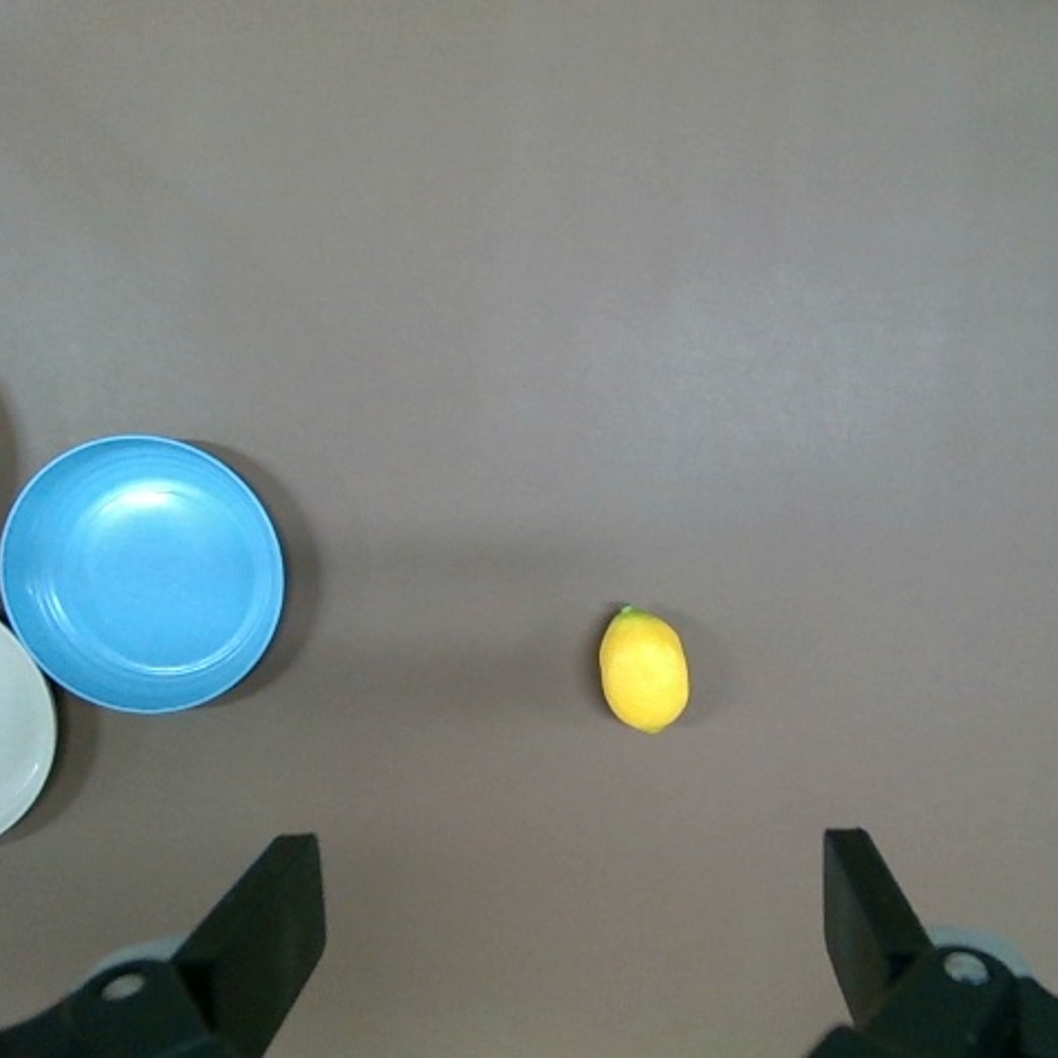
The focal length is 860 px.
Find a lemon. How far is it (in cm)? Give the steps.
Pixel: (642, 655)
Edge pixels: (637, 610), (651, 732)
Apparent span = √((651 - 637)² + (732 - 610)²) = 123 px
Actual span ≈ 8.5 cm
Depth = focal length × actual span / apparent span = 860 × 8.5 / 123 = 59.4 cm
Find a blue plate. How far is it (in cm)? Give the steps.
Pixel: (137, 549)
Edge pixels: (1, 575), (283, 575)
Apparent span = 283 - 1 = 282 px
Actual span ≈ 19.7 cm
Depth = focal length × actual span / apparent span = 860 × 19.7 / 282 = 60.1 cm
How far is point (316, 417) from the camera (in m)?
0.608
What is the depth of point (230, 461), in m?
0.610
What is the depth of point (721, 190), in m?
0.597
